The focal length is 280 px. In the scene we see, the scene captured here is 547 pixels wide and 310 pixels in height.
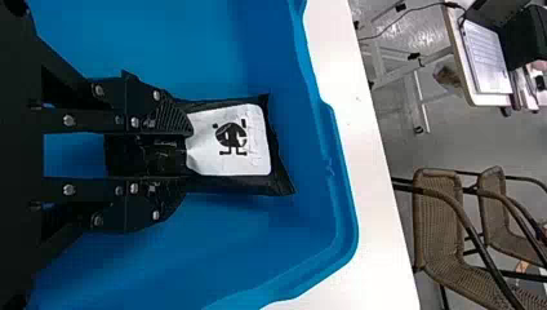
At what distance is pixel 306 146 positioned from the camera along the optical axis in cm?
22.9

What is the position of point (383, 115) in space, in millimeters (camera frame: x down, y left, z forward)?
(-241, -670, 1758)

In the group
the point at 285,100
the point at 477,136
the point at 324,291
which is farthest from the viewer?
the point at 477,136

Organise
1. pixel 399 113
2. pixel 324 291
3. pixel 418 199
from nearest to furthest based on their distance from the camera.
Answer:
pixel 324 291
pixel 418 199
pixel 399 113

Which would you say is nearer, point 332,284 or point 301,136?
point 301,136

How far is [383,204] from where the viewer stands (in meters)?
0.364

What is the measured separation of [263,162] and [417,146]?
197.9 cm

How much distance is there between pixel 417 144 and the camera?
1939 mm

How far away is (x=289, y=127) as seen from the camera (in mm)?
240

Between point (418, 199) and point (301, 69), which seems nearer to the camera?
point (301, 69)

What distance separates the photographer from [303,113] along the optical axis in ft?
0.746

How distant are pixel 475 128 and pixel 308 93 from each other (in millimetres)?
3023

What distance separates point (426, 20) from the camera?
92.02 inches

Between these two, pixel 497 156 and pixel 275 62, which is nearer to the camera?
pixel 275 62

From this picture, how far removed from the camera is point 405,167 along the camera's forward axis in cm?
180.2

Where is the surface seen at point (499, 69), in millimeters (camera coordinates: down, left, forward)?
(-289, -758, 945)

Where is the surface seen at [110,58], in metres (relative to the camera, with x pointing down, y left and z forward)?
(-0.067, 0.117, 0.195)

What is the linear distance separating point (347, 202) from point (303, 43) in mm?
134

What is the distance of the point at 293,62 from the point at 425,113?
6.681 ft

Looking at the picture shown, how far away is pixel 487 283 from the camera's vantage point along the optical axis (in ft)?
3.631

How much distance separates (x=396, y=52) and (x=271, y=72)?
1.757 meters

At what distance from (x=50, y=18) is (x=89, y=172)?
0.331 ft

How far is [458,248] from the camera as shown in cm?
119.7
